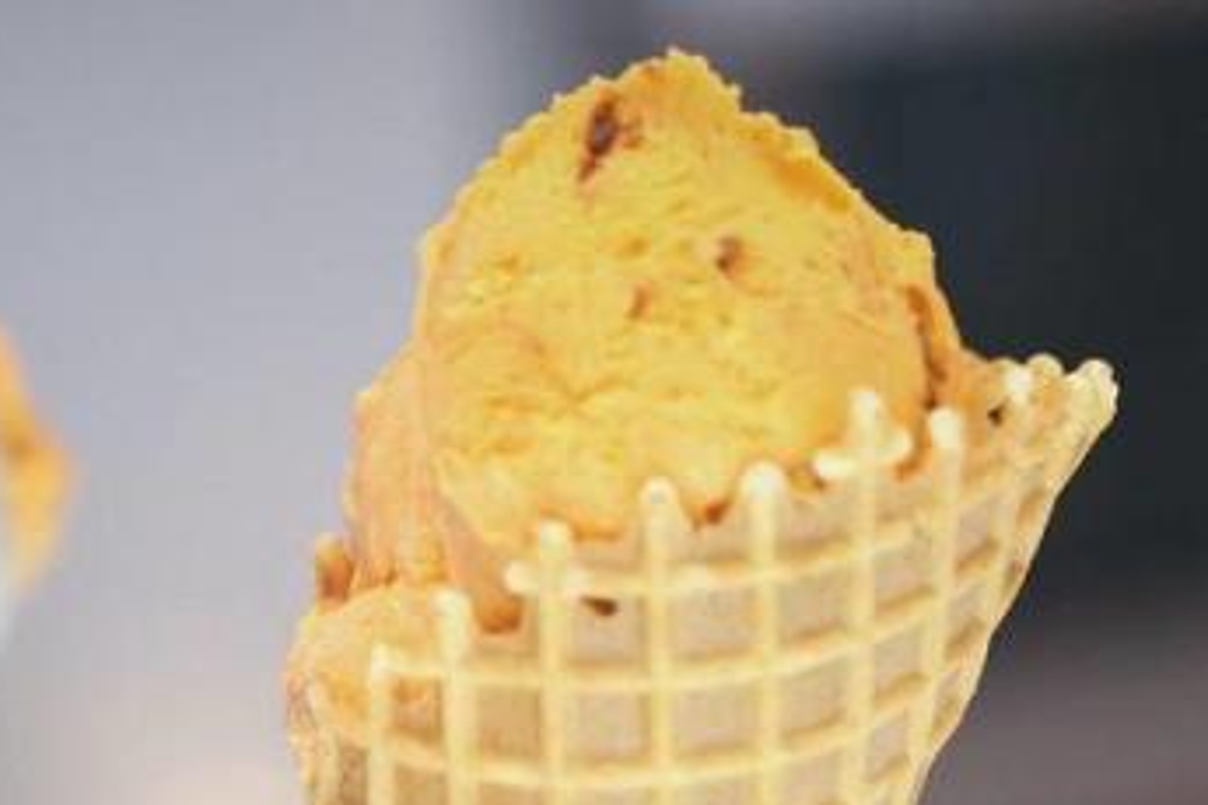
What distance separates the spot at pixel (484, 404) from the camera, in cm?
51 centimetres
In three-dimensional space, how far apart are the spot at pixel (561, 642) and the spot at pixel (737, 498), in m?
0.02 metres
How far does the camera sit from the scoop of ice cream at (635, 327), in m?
0.51 metres
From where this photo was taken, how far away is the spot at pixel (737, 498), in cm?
50 centimetres
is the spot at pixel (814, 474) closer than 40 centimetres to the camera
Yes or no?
no
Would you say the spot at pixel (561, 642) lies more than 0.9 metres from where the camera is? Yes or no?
no
